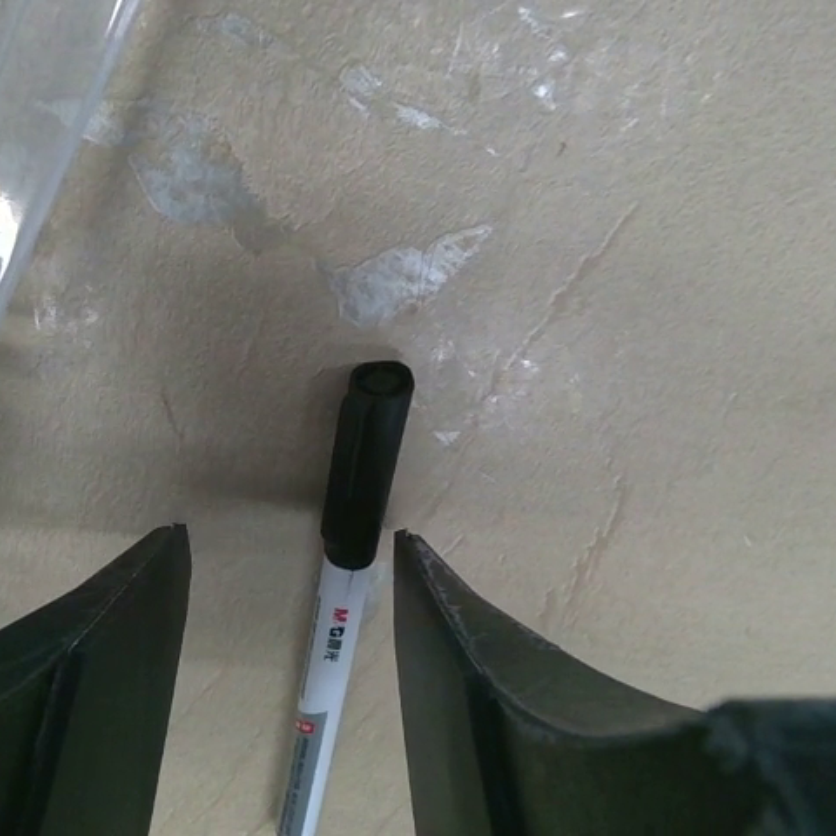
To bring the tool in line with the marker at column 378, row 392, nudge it right.
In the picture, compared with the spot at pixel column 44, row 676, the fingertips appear higher.
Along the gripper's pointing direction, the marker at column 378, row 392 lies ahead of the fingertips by 0.5 in.
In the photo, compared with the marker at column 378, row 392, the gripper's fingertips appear lower.
